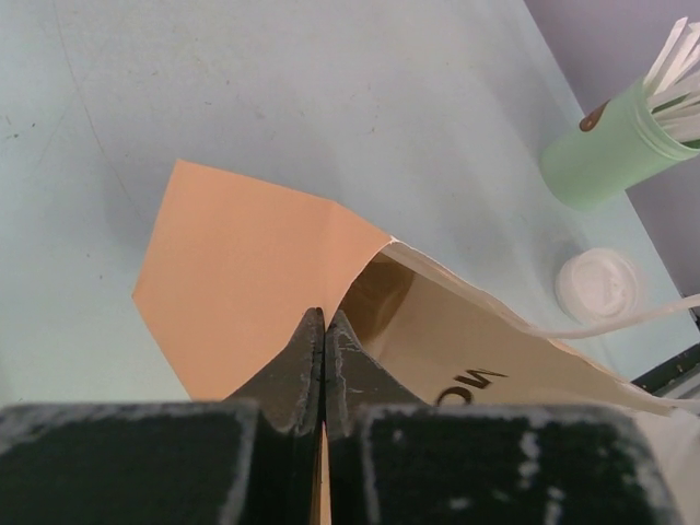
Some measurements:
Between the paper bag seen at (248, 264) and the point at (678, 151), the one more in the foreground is the paper bag seen at (248, 264).
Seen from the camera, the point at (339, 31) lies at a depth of 60 cm.
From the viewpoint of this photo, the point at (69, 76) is 46 cm away.
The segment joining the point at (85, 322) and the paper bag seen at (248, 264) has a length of 29 cm.
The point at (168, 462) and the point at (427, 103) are 64 cm apart.
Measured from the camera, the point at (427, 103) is 62 cm away.
